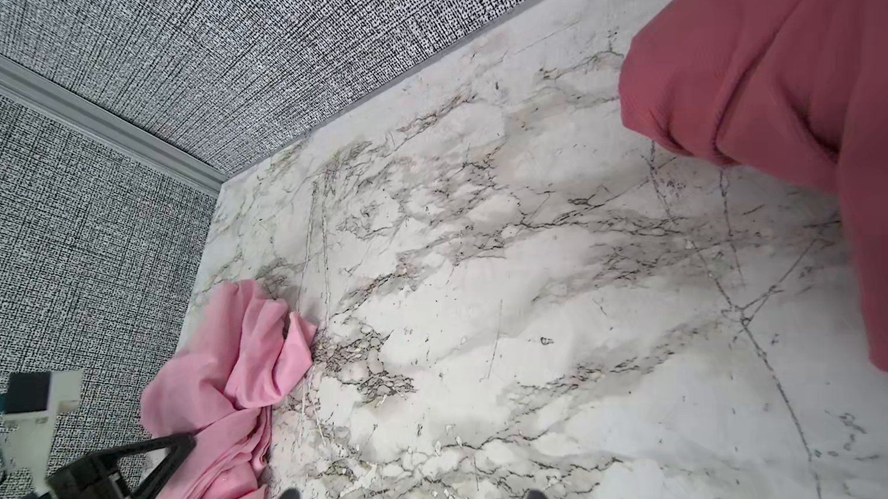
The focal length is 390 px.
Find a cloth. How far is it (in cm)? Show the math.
Location: (241, 365)
Edge pixels: (142, 393), (269, 435)
Apparent size = √((269 − 142)² + (435 − 393)²) = 134 px
Physical size ≈ 14.8 cm
Depth = focal length × physical size ÷ apparent size = 390 × 14.8 ÷ 134 = 43.1 cm
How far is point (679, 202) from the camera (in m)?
0.226
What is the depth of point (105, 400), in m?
0.655
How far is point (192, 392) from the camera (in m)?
0.406
